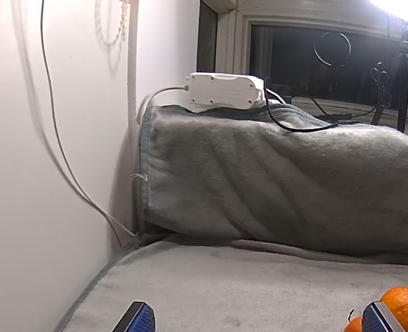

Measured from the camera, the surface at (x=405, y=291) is 249 millimeters away.
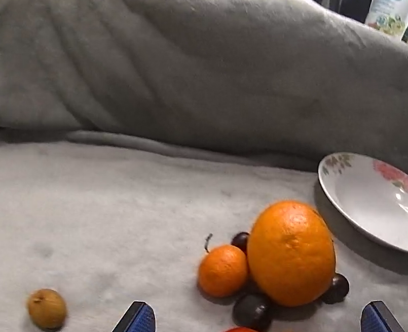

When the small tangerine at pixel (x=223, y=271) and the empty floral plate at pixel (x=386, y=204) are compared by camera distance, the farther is the empty floral plate.
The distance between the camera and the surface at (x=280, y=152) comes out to 366 millimeters.
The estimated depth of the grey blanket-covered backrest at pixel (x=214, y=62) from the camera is 304 millimeters.
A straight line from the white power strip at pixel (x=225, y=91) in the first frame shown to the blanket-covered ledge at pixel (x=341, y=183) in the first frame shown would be 222 millimeters long.
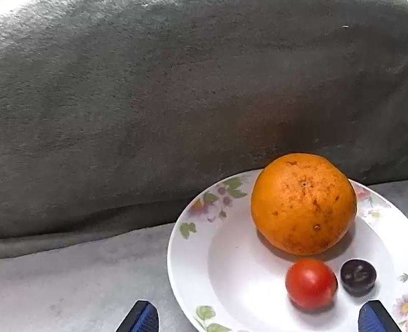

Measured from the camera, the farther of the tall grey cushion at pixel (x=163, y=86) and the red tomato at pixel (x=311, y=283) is the tall grey cushion.
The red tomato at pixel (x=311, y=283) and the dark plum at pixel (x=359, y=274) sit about 40 millimeters from each other.
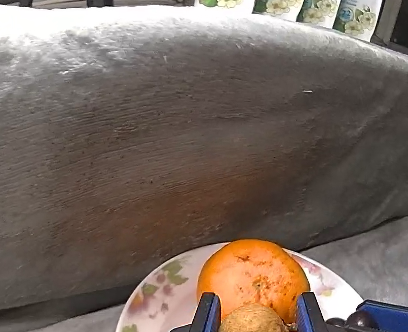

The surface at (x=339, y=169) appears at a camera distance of 241 millimeters.
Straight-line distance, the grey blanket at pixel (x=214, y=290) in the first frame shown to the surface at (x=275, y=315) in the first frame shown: 87 millimeters.
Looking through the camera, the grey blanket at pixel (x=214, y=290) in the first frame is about 373 millimeters away.
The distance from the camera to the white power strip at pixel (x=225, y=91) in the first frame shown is 476 millimeters.
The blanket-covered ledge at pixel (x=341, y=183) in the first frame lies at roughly 401 millimeters from the camera.
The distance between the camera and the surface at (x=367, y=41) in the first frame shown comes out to 1027 millimeters.
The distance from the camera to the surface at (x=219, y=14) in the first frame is 1073 millimeters.
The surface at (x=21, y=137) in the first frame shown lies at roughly 279 millimeters from the camera.
